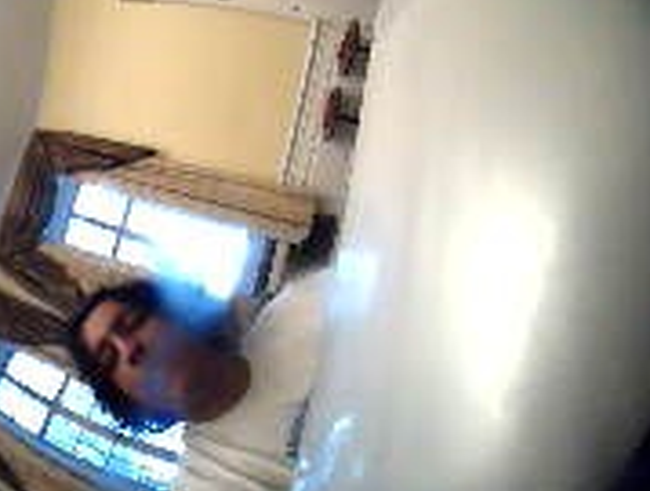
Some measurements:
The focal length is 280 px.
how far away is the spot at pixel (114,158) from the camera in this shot 1.884 m from the camera.
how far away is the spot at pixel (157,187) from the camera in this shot 1.989 m from the camera.
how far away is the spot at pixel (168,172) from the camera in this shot 2.053 m from the camera.
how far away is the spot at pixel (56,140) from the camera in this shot 1.721 m from the camera.
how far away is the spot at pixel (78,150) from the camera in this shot 1.786 m from the camera.
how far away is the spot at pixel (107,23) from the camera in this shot 1.471 m from the camera.
